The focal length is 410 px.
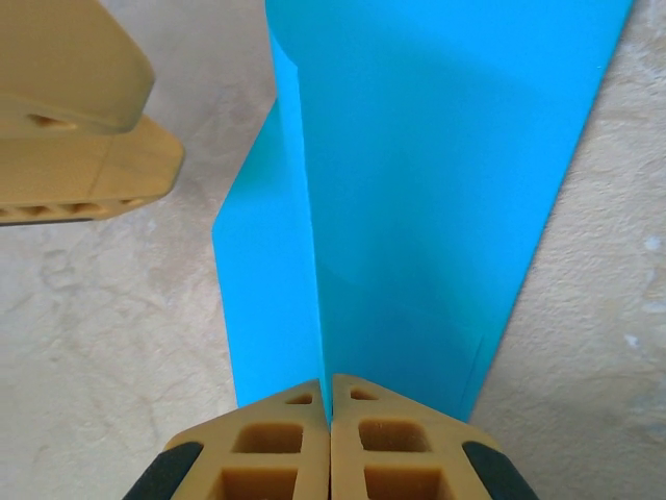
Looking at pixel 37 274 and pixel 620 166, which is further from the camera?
pixel 37 274

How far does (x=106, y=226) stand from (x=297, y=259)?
0.12 m

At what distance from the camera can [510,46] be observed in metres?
0.10

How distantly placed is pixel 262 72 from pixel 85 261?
0.12m

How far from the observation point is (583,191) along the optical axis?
3.35 inches

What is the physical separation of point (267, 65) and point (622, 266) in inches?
5.38

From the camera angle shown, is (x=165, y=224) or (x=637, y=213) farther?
(x=165, y=224)

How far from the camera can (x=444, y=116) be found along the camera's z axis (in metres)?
0.10

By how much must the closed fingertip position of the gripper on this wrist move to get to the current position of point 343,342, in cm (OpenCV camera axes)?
(0.3, -1.1, 0.6)

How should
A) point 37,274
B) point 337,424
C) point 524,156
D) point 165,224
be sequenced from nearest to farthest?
point 337,424
point 524,156
point 165,224
point 37,274

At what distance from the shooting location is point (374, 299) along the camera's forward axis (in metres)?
0.10

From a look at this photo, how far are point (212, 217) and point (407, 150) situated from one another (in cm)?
8.0

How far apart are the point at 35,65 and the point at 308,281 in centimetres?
7.6

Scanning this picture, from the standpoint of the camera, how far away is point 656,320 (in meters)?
0.07

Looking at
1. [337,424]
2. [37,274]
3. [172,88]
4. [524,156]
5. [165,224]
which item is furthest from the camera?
[37,274]

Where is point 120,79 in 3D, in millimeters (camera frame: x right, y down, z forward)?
(-38, -30, 74)

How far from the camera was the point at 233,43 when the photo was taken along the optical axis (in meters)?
0.18

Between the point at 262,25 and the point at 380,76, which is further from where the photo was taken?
the point at 262,25

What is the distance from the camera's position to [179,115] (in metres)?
0.18

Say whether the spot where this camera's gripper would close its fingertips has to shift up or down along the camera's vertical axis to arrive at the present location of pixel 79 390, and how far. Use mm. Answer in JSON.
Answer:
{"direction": "down", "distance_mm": 24}

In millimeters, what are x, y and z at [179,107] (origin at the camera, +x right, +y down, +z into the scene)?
(-69, -64, 187)

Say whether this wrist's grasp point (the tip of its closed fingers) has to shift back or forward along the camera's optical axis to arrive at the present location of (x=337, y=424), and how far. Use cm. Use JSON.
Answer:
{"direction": "back", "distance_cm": 2.4}

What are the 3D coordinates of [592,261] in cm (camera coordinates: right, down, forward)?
(5.2, 0.3, 8.1)

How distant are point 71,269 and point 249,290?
0.12 meters

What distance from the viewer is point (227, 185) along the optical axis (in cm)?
15.1

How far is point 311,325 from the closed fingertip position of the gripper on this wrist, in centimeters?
2.3

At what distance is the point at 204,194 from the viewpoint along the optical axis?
6.19 inches
